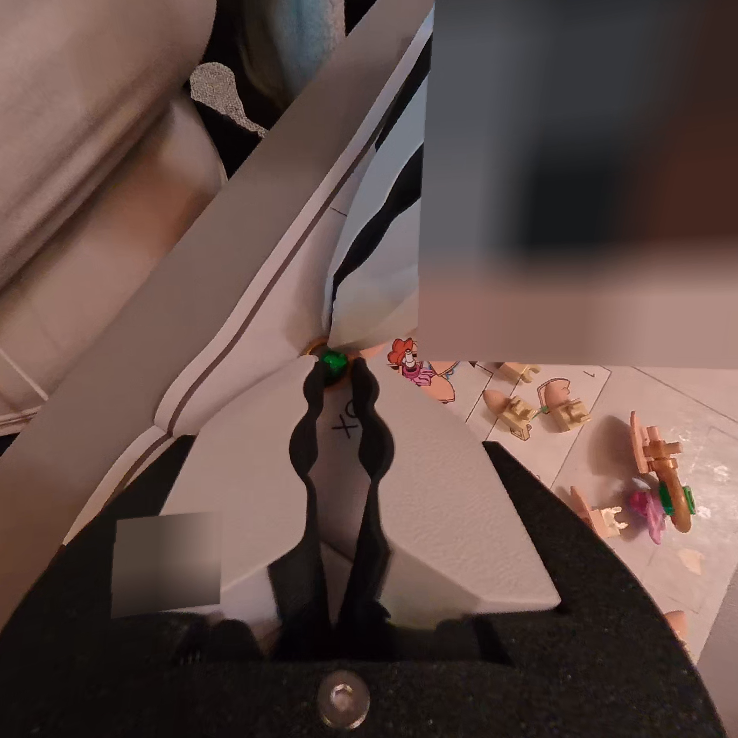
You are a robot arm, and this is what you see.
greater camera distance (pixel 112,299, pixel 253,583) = pixel 112,299
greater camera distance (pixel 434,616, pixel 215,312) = pixel 215,312
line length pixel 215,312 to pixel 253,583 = 11.3 cm
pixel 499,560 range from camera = 6.8 cm
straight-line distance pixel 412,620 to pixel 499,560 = 1.7 cm
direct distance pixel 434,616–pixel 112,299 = 22.2 cm
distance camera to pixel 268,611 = 6.6 cm
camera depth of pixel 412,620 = 6.9 cm
